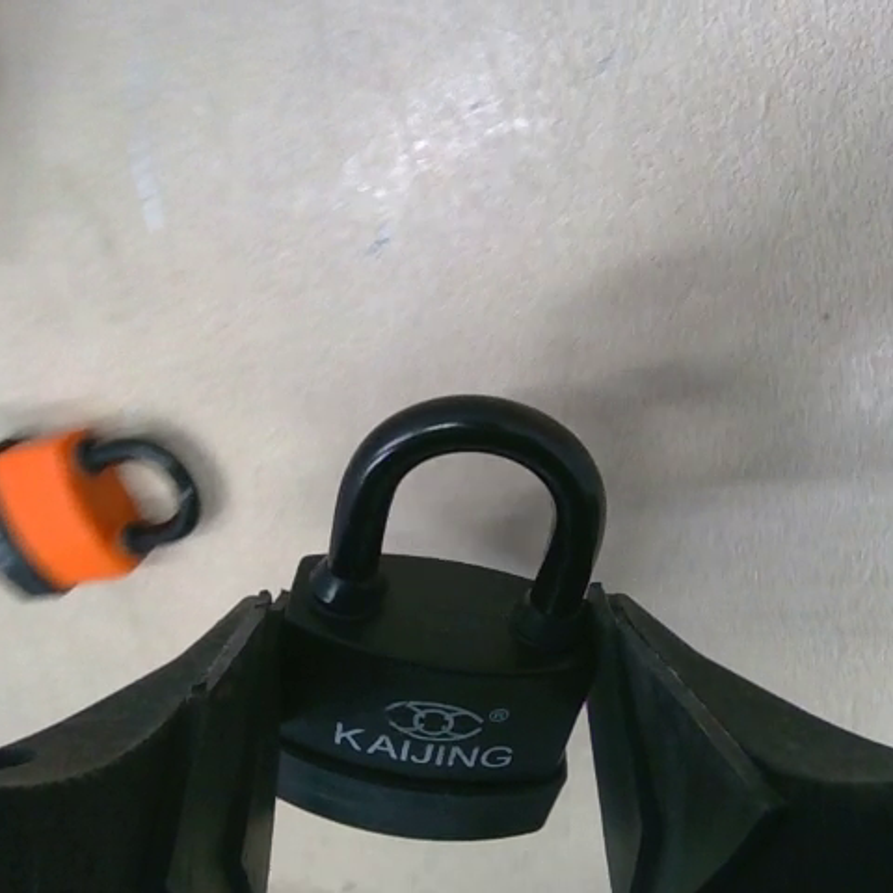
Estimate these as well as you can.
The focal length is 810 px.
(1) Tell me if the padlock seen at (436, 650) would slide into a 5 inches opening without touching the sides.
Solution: yes
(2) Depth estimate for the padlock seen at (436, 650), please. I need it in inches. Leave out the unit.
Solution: 5.1
